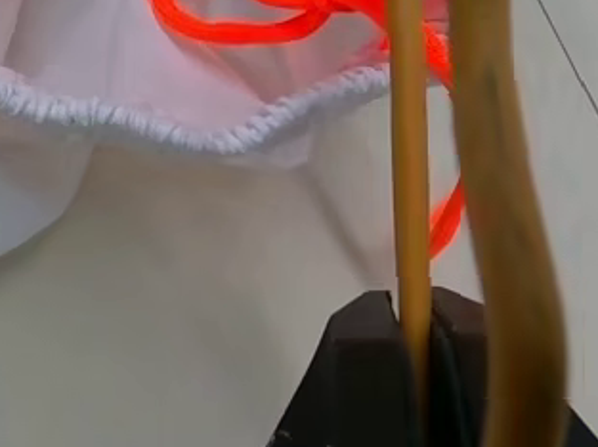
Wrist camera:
the surface at column 360, row 243 depth from viewpoint	191 mm
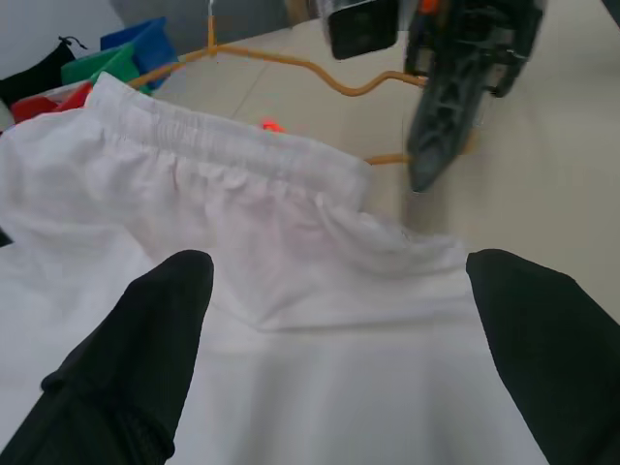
the surface at column 422, row 422 depth from viewpoint	166 mm
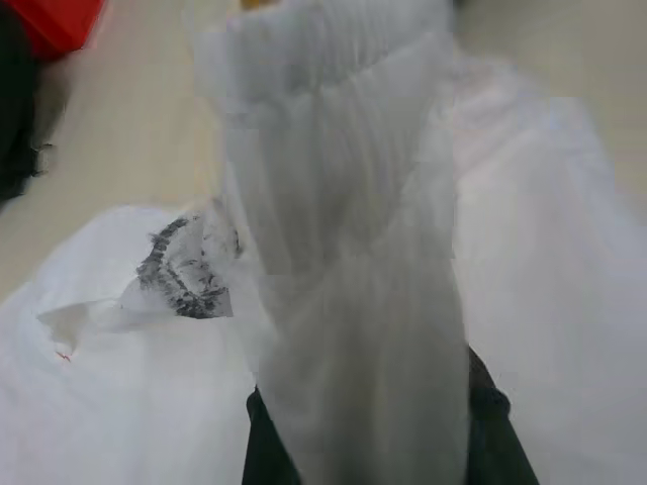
the surface at column 17, row 448 depth from viewpoint	228 mm
